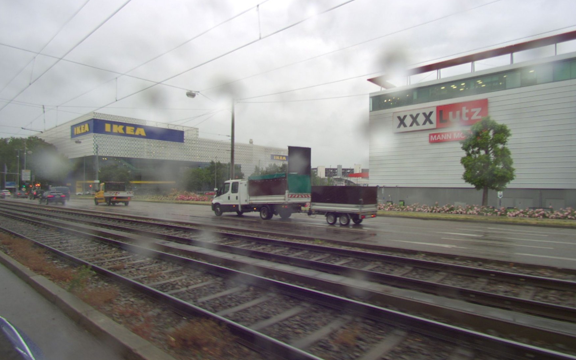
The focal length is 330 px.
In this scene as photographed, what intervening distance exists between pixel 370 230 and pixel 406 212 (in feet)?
31.7

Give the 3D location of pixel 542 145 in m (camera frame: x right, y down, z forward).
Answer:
(42.26, -5.54, 55.19)

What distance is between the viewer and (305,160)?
98.9ft

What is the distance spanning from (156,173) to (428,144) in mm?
53605

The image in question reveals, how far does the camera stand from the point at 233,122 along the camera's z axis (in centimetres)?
3712

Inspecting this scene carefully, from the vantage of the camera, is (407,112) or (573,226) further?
(407,112)

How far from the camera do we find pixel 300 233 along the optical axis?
56.1 ft

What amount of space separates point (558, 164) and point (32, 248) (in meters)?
67.9

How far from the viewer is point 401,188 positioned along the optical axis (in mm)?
71564

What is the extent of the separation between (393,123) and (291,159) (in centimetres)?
4967

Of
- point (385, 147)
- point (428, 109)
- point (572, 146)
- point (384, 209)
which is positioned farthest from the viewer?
point (385, 147)

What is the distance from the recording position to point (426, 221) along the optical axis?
16.6 meters

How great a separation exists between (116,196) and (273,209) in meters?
21.4

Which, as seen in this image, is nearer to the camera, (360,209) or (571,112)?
(360,209)

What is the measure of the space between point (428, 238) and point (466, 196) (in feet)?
198

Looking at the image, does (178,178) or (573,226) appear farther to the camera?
(178,178)

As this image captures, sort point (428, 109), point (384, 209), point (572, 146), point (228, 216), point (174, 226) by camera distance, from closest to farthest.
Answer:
point (174, 226)
point (384, 209)
point (228, 216)
point (572, 146)
point (428, 109)

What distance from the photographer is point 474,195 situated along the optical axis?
62.1 meters

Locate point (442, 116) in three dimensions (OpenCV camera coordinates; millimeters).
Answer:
(30542, -12200, 65284)

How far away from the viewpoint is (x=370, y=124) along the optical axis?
76.6 metres

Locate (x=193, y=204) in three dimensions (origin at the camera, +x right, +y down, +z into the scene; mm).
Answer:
(-11248, 2847, 39275)

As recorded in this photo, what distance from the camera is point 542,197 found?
181 ft

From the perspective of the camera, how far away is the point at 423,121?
68.0 m
